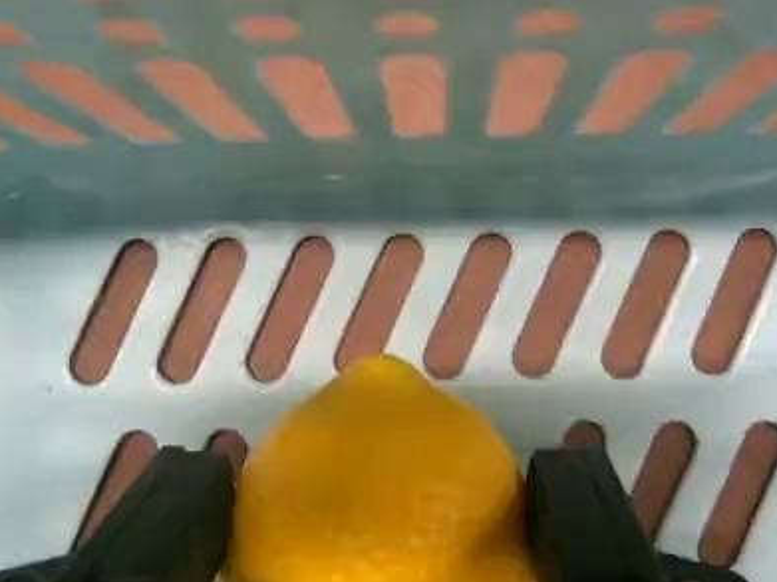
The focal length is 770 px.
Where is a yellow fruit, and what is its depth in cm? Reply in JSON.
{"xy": [378, 577], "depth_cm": 11.8}
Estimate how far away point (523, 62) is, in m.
0.124
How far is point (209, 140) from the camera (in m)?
0.167
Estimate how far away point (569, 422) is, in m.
0.187
